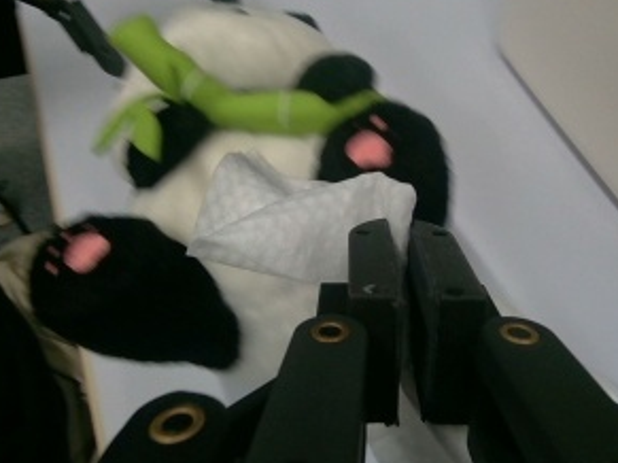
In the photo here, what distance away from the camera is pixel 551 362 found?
0.059m

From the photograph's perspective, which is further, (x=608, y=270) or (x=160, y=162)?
(x=608, y=270)

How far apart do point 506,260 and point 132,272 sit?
0.197 meters

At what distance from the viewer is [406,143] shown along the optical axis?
14.7 centimetres

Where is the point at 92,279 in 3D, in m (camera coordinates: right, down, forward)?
(-0.066, 0.015, 0.148)

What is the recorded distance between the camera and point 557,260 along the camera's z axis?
0.248 meters

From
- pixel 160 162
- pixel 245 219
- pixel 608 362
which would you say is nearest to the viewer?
pixel 245 219

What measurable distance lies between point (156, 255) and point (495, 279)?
0.593 feet

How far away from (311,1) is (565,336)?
0.352 metres

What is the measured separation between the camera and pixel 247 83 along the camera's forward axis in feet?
0.714

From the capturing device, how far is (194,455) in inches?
2.02

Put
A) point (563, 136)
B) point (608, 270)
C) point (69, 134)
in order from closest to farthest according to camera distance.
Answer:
point (608, 270) < point (563, 136) < point (69, 134)

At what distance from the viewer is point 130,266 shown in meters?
0.150

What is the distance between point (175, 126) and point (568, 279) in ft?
0.700

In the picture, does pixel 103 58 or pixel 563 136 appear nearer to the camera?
pixel 103 58

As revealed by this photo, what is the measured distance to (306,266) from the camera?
11.8 centimetres

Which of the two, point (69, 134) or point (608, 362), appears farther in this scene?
point (69, 134)

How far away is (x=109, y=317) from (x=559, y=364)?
0.433 ft

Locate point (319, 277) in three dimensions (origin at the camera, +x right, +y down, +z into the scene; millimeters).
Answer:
(3, 12, 118)

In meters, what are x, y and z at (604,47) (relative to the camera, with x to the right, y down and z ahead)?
(0.152, -0.095, 0.222)

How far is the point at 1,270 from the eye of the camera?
0.432 m

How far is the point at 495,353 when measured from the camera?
0.062 meters

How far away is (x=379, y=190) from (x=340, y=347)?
5.9cm
